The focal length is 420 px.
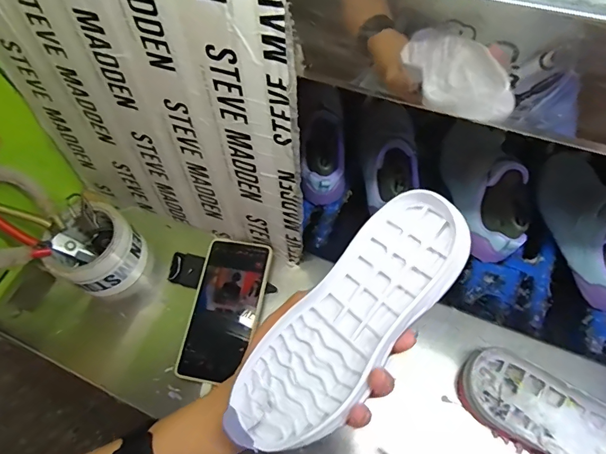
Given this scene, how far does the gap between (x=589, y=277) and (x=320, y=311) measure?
36.3cm

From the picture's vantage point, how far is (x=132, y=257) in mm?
526

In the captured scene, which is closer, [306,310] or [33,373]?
[306,310]

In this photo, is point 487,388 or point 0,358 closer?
point 487,388

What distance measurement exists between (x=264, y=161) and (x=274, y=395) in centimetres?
19.9

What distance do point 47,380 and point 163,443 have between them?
3.703 ft

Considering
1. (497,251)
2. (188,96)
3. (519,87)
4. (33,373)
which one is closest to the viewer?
(188,96)

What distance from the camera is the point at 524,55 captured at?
55.1cm

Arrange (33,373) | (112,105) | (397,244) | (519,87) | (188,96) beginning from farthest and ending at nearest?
(33,373), (519,87), (112,105), (188,96), (397,244)

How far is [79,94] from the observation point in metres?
0.429

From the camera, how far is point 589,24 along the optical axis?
514 millimetres

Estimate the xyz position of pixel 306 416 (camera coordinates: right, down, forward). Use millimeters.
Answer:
(2, 132, 294)

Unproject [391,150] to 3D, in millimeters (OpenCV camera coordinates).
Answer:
(110, -95, 523)

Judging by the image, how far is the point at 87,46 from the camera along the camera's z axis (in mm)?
369

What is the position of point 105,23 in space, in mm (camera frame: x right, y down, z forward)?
(-158, -163, 338)

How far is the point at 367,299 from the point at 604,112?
0.602 m

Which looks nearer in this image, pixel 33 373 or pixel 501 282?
pixel 501 282

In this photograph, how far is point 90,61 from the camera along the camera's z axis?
1.263 feet

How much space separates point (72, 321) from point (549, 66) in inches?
31.74

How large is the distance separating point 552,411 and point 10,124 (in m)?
0.669

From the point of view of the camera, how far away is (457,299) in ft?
1.752

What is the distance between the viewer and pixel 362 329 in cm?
29.2

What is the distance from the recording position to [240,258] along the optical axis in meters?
0.518
